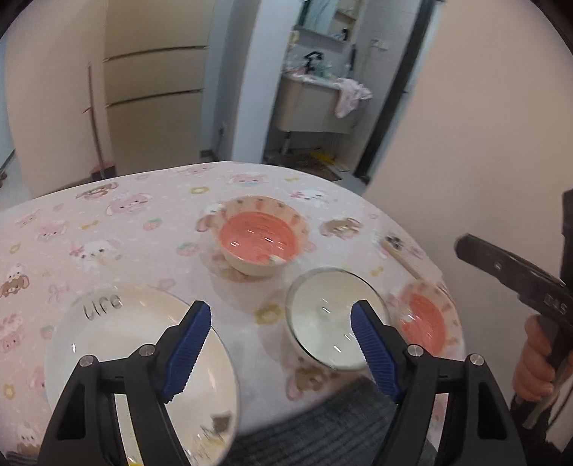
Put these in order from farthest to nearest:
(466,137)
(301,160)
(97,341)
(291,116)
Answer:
(301,160) > (291,116) > (466,137) > (97,341)

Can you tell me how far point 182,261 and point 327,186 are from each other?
0.351 m

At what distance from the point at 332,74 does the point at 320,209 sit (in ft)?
6.471

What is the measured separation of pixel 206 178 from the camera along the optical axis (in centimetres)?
43.1

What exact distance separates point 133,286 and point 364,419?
0.274m

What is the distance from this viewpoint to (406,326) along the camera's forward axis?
268 mm

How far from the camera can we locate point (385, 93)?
158.9 centimetres

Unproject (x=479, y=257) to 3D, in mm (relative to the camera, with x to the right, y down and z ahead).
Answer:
(150, 17, 132)

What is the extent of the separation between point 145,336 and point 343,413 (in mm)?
224

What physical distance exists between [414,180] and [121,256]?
2.144 ft

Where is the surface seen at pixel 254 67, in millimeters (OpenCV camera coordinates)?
(-175, -961, 1082)

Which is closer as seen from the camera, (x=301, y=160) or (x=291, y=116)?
(x=291, y=116)

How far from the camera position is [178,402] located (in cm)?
16.2

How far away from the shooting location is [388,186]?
0.609 meters

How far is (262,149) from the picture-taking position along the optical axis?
159.0 cm

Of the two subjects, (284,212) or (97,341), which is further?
(284,212)

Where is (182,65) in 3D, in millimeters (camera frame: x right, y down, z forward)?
(-495, -819, 818)

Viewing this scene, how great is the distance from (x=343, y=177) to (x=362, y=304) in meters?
2.161

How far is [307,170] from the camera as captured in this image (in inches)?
80.59

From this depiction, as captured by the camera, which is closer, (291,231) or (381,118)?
(291,231)

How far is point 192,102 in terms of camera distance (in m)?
0.994

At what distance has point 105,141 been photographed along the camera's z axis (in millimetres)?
1023

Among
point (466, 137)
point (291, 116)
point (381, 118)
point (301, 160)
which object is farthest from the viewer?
point (301, 160)
